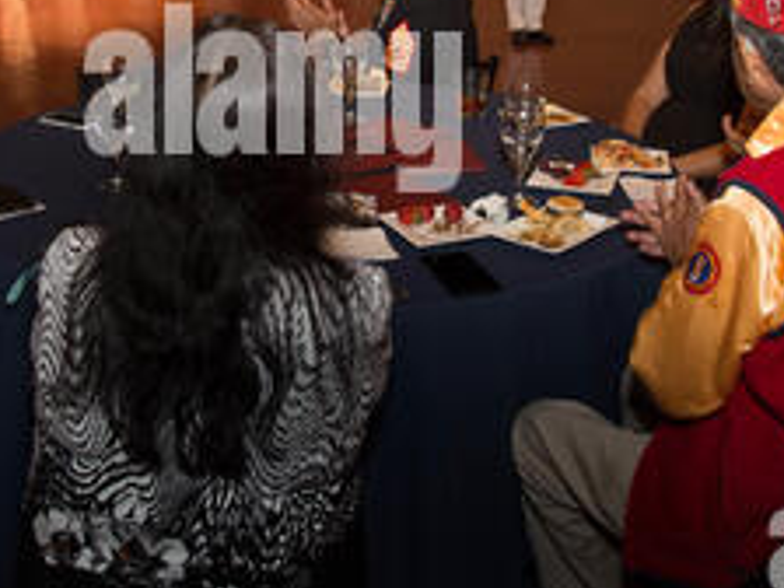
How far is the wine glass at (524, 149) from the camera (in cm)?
290.0
